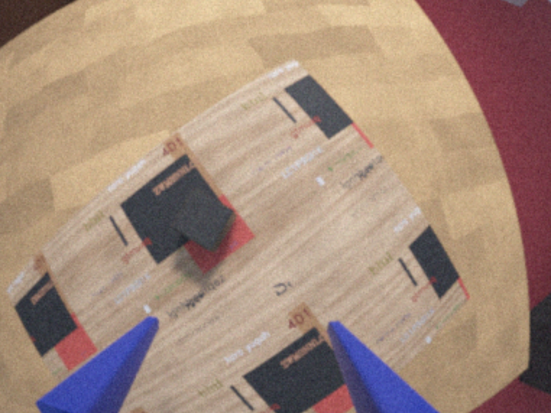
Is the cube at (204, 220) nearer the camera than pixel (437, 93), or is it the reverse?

cube at (204, 220)

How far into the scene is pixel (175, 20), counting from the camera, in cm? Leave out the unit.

30.6

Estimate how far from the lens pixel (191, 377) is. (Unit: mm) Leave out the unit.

236

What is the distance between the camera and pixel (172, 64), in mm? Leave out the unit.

293

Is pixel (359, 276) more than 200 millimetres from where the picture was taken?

Yes

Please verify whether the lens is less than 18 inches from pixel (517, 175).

No

